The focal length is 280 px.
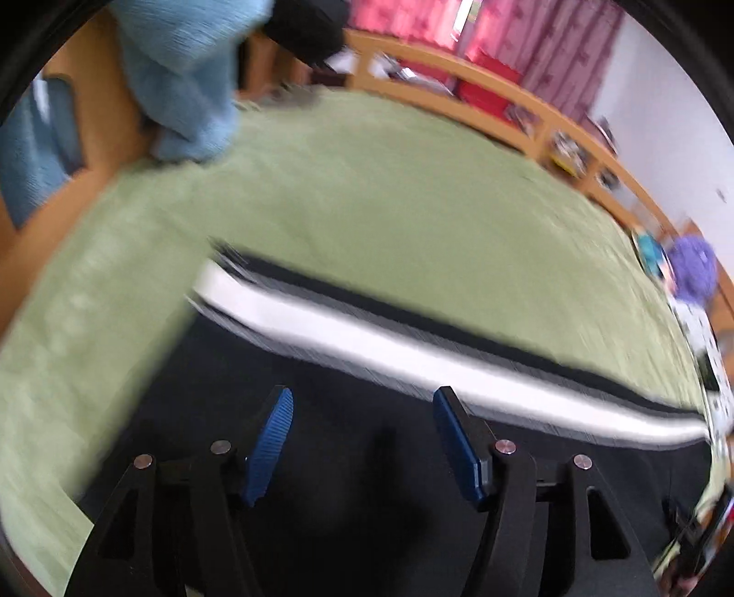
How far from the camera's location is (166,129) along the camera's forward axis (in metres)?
0.27

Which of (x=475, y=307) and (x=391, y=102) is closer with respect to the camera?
(x=475, y=307)

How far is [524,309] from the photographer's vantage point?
0.29 m

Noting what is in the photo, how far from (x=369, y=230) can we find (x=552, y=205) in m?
0.60

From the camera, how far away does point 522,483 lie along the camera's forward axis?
5.7 cm

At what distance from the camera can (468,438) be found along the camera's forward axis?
80 mm

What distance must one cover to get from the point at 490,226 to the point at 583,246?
1.094 ft

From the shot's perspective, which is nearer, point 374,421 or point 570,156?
point 374,421

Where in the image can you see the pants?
(367, 468)

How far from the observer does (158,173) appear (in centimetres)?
28.6

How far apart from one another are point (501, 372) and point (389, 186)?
0.31 m

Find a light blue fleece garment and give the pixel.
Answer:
(183, 77)

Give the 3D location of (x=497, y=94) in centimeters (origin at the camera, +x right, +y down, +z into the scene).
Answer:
(94.1, -156.7, 133.4)

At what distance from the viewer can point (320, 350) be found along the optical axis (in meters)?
0.18

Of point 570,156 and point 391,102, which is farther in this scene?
point 570,156

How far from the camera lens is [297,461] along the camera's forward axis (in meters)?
0.14

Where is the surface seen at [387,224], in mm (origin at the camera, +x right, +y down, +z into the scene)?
(29, -113, 322)

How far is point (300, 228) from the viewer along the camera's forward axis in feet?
0.93

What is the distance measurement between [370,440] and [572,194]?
42.55 inches
